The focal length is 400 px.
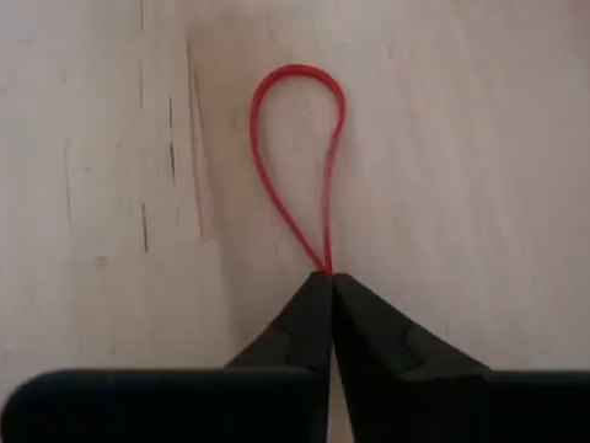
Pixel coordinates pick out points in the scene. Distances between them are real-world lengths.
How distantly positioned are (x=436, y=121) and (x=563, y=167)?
3.9cm

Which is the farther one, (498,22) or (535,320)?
(498,22)

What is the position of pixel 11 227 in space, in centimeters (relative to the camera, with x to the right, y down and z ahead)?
(-8.4, 0.2, 11.7)

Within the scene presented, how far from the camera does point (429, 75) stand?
0.408 feet

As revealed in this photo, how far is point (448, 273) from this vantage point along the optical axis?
0.365 feet

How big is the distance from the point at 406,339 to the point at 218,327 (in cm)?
5.9

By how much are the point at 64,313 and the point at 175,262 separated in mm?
34

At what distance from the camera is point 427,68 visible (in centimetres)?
12.5

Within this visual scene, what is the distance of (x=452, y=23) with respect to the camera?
0.420 ft

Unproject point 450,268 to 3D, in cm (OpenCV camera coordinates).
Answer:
(4.4, 1.3, 11.1)

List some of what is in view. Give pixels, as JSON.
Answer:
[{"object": "red rubber band", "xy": [299, 160]}]

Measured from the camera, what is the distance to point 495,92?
0.402ft

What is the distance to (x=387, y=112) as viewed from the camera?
4.80 inches

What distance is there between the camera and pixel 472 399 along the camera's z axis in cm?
3.6

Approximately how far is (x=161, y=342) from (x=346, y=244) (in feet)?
0.190

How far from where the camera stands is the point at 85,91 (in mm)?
126
